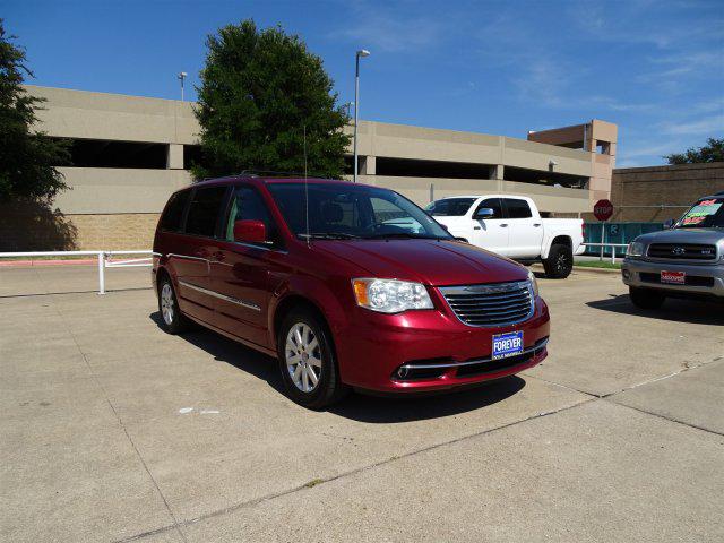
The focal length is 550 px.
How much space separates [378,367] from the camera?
11.7 ft

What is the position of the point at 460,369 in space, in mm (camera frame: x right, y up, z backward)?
(671, -663, -3736)

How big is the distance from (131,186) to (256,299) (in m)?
24.0

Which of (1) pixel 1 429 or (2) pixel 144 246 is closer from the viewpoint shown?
(1) pixel 1 429

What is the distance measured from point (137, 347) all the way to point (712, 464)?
17.7 ft

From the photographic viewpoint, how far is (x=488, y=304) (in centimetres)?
389

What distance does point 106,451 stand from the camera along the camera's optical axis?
11.2 feet

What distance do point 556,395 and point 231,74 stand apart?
75.6ft

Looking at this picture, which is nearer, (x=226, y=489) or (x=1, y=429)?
(x=226, y=489)

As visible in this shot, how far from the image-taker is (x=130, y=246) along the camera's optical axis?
26219mm

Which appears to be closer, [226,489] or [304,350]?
[226,489]

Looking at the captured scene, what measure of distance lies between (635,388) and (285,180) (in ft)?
11.8

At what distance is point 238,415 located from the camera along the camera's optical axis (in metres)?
4.04

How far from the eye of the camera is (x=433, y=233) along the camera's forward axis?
5.18 metres

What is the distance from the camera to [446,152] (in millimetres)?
38156

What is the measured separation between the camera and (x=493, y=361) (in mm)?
3875

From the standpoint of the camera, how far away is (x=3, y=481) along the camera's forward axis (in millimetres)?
3033

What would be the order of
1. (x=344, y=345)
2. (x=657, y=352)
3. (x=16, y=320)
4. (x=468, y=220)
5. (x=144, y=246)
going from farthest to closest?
(x=144, y=246)
(x=468, y=220)
(x=16, y=320)
(x=657, y=352)
(x=344, y=345)

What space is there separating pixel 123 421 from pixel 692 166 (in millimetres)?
53939

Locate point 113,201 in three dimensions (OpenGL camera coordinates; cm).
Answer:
(-1153, 323, -2559)

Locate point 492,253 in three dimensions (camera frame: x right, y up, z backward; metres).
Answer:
(1.13, 0.15, -4.76)

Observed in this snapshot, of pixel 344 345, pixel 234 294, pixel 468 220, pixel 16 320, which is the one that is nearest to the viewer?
pixel 344 345

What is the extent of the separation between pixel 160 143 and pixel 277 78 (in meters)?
6.94
